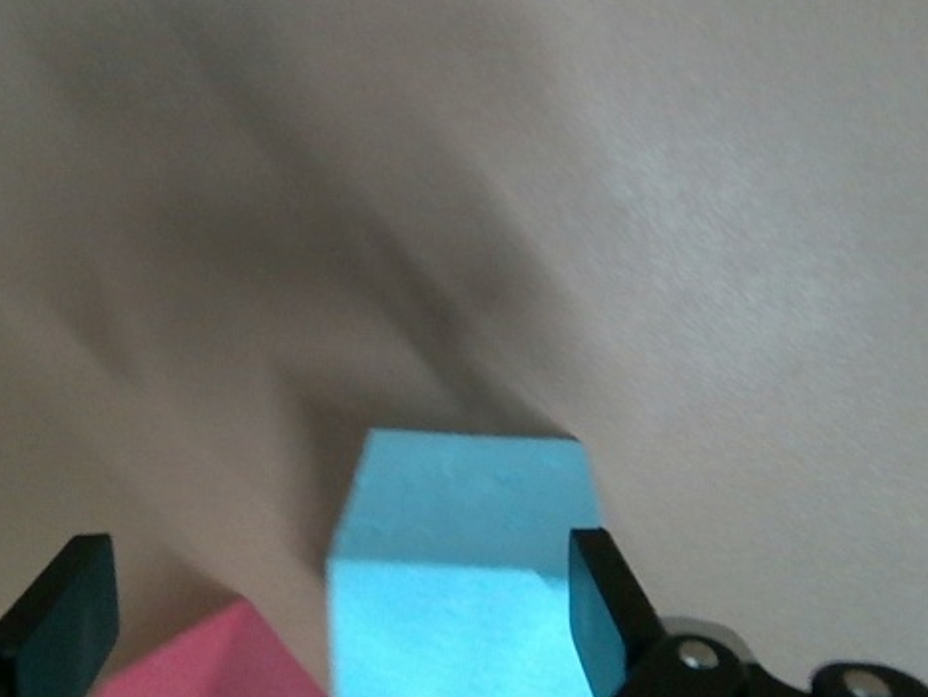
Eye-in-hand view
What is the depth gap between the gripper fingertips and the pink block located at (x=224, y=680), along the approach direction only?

Ignoring sideways offset, the pink block located at (x=224, y=680) is ahead of the fingertips along the gripper's axis by 3.6 centimetres.

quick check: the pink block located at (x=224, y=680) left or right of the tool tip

Measured against the claw, the pink block located at (x=224, y=680) lies left.

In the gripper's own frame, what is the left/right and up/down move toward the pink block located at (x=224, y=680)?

Aligning the claw with the pink block located at (x=224, y=680) in the gripper's own frame takes 3.5 centimetres left and 5.8 centimetres down.

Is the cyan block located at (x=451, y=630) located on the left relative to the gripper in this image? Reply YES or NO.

NO

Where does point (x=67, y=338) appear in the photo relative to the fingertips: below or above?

Point (x=67, y=338) appears above the fingertips in the photo.

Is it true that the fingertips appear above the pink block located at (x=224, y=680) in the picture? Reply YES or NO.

YES.

